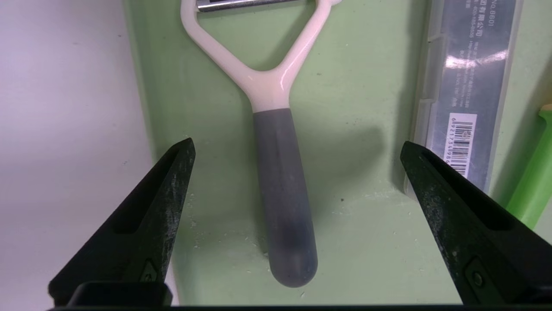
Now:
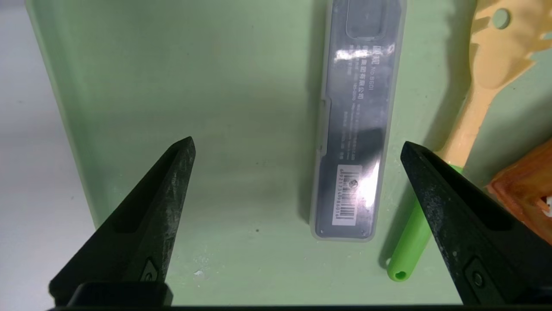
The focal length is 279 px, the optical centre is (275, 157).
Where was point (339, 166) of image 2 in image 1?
[451, 114]
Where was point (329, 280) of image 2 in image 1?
[421, 260]
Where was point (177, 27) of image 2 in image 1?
out of view
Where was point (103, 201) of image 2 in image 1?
hidden
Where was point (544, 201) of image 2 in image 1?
out of view
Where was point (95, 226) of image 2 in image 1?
hidden
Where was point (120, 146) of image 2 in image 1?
[191, 97]
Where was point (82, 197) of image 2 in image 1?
[140, 159]
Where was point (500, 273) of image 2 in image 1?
on the gripper
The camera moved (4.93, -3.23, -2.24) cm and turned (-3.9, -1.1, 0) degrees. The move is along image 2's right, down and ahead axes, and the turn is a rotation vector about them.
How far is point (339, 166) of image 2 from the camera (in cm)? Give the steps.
Same point in image 1: (451, 114)
Lens distortion: small
Without the rotation = (451, 114) rotated by (3.9, 1.1, 0) degrees = (461, 94)
Disparity in x = 461 - 339 = 122 px
Pixels from centre = 461 - 275 = 186 px
Depth = (focal length * move right - pixels from centre * move ahead) / disparity = (279 * 4.93 - 186 * (-2.24)) / 122 = (1375.47 - (-416.64)) / 122 = 1792.11 / 122 = 14.7 cm
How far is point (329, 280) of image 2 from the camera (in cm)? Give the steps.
Same point in image 1: (421, 260)
Lens distortion: small
Without the rotation = (421, 260) rotated by (3.9, 1.1, 0) degrees = (425, 240)
Disparity in x = 425 - 329 = 96 px
Pixels from centre = 425 - 275 = 150 px
Depth = (focal length * move right - pixels from centre * move ahead) / disparity = (279 * 4.93 - 150 * (-2.24)) / 96 = (1375.47 - (-336)) / 96 = 1711.47 / 96 = 17.8 cm
